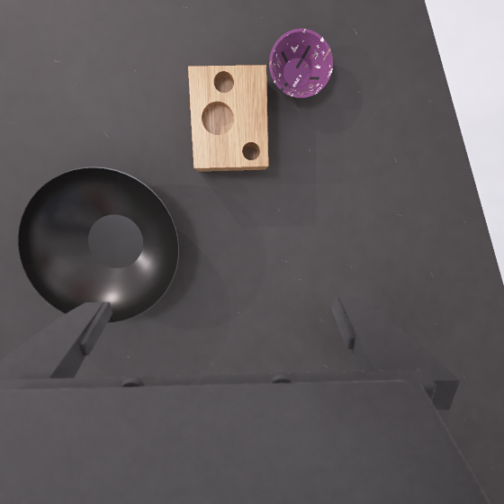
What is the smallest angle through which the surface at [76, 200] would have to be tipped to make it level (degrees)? 37
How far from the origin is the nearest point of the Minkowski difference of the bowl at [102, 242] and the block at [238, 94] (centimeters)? 5.7
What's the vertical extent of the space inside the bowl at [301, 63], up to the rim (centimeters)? 3.2
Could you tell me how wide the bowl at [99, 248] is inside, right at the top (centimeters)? 19.9
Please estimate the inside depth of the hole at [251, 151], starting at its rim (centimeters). 4.0
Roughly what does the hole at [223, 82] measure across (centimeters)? 2.5
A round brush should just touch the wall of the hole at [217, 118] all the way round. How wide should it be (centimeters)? 4.0
